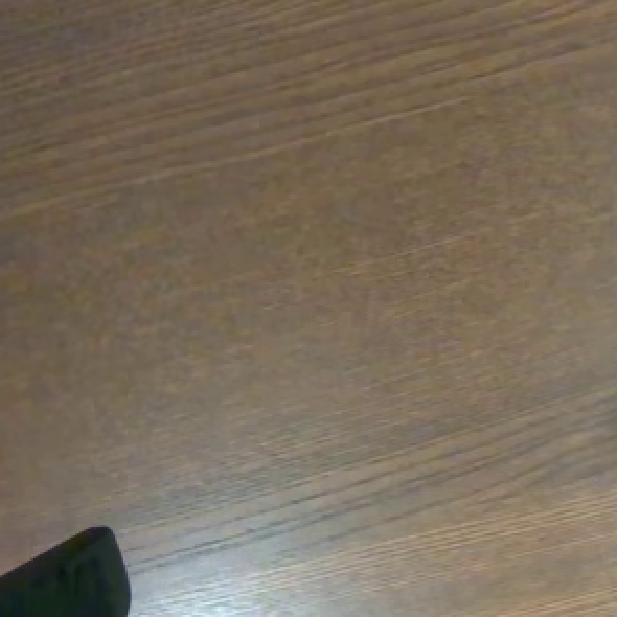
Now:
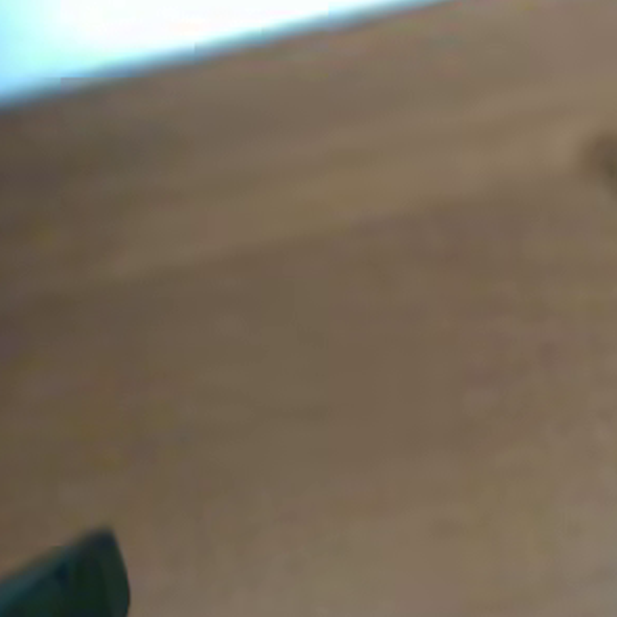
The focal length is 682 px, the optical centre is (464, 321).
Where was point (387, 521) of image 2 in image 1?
[309, 336]
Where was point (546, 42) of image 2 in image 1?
out of view
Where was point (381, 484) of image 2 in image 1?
[295, 291]
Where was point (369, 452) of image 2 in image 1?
[274, 252]
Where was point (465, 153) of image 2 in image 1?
out of view
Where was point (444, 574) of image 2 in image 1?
[384, 393]
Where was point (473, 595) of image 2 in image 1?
[421, 415]
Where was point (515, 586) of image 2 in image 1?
[471, 403]
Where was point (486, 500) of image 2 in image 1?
[430, 305]
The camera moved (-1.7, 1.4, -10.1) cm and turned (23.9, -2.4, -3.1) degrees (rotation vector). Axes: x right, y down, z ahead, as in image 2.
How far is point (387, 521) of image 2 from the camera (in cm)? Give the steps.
In image 1: (309, 336)
Lens distortion: small
Corrected for the turn = (309, 336) rotated by (-23.9, 2.4, 3.1) degrees = (316, 631)
Parallax in y = 631 - 521 = 110 px
Pixels from centre = 631 - 321 = 310 px
Depth = (focal length * move down - pixels from centre * move ahead) / parallax = (682 * 1.4 - 310 * (-10.1)) / 110 = (954.8 - (-3131)) / 110 = 4085.8 / 110 = 37.1 cm
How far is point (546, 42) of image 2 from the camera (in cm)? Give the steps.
In image 1: out of view, so can't triangulate
Estimated depth ~ 44.2 cm
